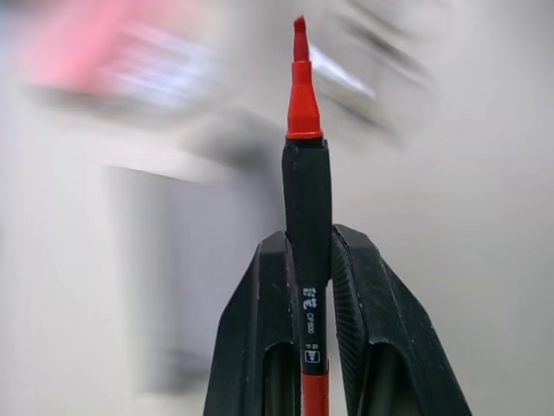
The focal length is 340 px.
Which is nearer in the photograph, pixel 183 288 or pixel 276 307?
pixel 276 307

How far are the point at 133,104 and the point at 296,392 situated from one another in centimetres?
32.9

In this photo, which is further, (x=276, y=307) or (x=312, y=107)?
(x=312, y=107)

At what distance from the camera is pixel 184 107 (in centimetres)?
29.8

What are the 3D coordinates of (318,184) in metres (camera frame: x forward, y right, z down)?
(0.098, 0.012, -0.007)

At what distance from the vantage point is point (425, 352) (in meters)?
0.061

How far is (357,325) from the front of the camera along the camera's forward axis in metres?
0.064

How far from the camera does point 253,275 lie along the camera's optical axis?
7.6 centimetres

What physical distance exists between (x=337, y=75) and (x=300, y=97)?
0.158 meters

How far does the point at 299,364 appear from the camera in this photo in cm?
6.4

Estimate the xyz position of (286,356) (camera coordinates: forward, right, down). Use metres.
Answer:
(0.060, 0.002, 0.026)

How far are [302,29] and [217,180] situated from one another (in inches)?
6.58

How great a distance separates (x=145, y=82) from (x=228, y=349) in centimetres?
32.1

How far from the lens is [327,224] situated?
0.098 metres

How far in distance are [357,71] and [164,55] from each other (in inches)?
7.49

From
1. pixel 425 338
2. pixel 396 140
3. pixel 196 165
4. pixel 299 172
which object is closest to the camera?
pixel 425 338

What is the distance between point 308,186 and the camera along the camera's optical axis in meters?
0.098

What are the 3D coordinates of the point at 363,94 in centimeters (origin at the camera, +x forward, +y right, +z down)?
(22.8, 5.8, -7.6)

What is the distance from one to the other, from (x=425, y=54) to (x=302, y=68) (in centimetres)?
15.6

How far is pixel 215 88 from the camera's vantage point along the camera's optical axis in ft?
0.945

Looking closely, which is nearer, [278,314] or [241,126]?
[278,314]

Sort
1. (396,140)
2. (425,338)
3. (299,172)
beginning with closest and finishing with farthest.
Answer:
(425,338), (299,172), (396,140)

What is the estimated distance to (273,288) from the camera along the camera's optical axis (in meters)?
0.070
